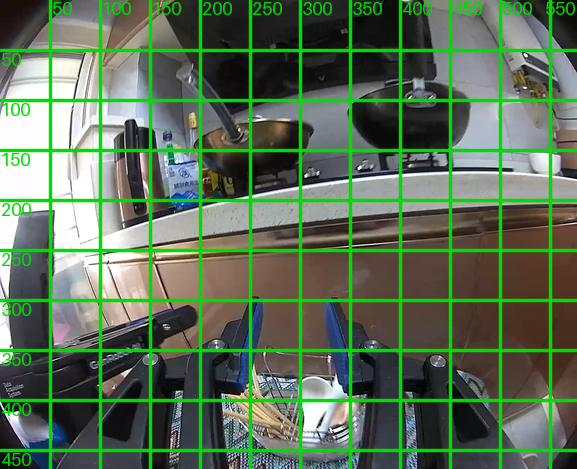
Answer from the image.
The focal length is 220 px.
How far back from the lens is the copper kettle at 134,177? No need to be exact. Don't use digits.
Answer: Forty centimetres.
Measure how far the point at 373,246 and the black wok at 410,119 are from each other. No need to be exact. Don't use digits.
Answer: Twenty-nine centimetres.
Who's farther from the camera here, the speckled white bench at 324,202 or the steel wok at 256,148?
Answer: The steel wok.
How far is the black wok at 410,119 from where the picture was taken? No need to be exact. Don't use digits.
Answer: Thirty-three centimetres.
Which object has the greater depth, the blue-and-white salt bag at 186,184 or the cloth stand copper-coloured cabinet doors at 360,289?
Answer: The blue-and-white salt bag.
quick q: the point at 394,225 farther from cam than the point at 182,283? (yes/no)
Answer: No.
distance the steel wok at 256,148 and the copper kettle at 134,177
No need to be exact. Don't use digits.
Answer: Thirty centimetres.
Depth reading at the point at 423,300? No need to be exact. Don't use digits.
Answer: Twenty-seven centimetres.
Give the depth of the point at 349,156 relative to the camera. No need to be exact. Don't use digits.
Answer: Seventy-five centimetres.
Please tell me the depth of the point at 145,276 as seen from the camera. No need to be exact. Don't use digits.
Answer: Forty-one centimetres.
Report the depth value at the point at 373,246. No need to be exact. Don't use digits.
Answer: Twenty-six centimetres.
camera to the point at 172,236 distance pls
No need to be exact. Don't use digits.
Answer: Thirty-four centimetres.
